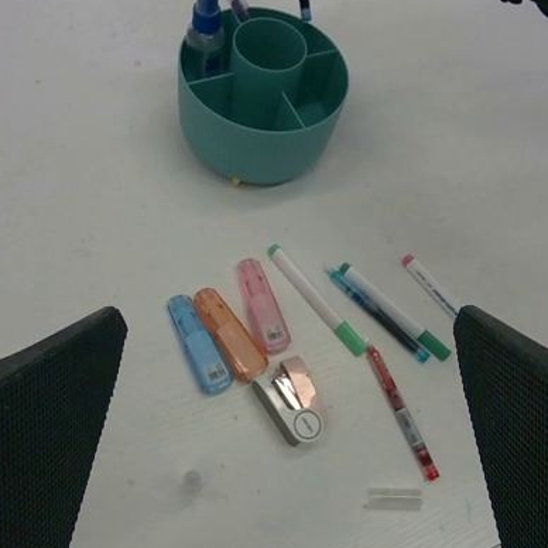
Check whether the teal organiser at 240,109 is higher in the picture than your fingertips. Yep.
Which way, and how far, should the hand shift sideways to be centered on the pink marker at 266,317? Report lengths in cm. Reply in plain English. Relative to the jaws, the side-to-side position of the pink marker at 266,317 is 3.0 cm left.
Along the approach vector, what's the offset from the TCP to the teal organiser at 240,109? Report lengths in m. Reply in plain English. The forward distance from the fingertips along the approach axis to the teal organiser at 240,109 is 0.338 m.
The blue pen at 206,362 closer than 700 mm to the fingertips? Yep
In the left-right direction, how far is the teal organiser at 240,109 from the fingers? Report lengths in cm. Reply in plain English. With respect to the gripper tips, the lateral displacement of the teal organiser at 240,109 is 5.4 cm left.
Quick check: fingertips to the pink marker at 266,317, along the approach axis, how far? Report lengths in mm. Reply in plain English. The fingertips would draw level with the pink marker at 266,317 after a forward move of 184 mm.
